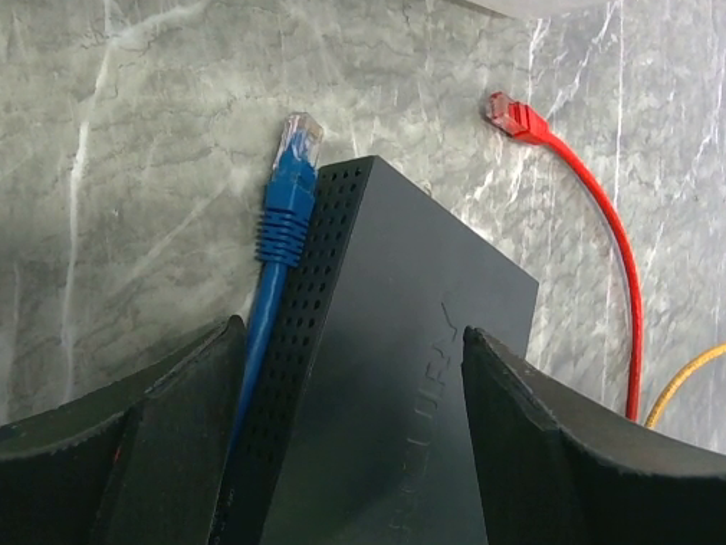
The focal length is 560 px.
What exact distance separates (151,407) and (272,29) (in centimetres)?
12.0

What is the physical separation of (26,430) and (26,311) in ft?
0.168

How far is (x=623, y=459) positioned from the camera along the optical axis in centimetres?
6.5

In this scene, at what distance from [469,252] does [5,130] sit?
131 mm

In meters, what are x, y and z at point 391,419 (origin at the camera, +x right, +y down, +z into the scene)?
(0.008, 0.042, 0.162)

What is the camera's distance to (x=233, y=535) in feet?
0.445

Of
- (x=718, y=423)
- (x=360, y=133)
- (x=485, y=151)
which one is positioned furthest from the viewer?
(x=718, y=423)

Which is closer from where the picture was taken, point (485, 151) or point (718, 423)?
point (485, 151)

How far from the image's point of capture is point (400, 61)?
0.204m

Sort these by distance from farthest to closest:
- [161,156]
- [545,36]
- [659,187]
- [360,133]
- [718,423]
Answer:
[718,423] → [659,187] → [545,36] → [360,133] → [161,156]

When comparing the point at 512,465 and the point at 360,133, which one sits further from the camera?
the point at 360,133

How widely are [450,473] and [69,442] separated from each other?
13.4cm

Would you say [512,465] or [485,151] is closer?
[512,465]

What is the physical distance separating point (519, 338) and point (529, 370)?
0.322ft

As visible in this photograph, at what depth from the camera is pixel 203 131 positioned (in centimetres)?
15.0

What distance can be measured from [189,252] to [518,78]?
7.27 inches

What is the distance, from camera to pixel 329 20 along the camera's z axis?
18.1cm

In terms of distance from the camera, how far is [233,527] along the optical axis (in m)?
0.137

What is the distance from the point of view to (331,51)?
0.181m

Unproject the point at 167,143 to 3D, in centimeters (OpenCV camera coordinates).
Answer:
(-4.9, -3.3, 14.3)

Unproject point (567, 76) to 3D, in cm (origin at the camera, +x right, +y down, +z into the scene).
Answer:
(10.8, -10.4, 29.4)

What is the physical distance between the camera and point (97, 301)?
130 mm

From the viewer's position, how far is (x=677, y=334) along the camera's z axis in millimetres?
411
